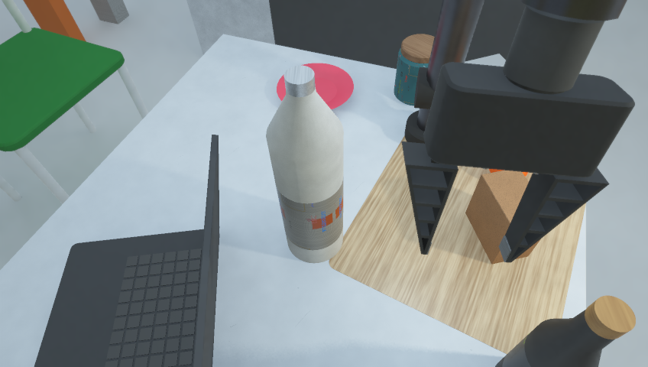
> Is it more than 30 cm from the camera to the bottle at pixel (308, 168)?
yes
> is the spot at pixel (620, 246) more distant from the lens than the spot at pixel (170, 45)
no
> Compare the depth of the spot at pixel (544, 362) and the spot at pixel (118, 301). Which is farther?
Of the two, the spot at pixel (544, 362) and the spot at pixel (118, 301), the farther is the spot at pixel (118, 301).
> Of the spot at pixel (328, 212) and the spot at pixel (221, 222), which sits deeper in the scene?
Of the spot at pixel (328, 212) and the spot at pixel (221, 222), the one with the larger depth is the spot at pixel (221, 222).
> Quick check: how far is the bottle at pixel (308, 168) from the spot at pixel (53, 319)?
The estimated distance from the spot at pixel (53, 319) to the bottle at pixel (308, 168) is 43 cm.
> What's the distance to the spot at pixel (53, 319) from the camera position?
The camera is separated from the spot at pixel (53, 319) by 57 cm.
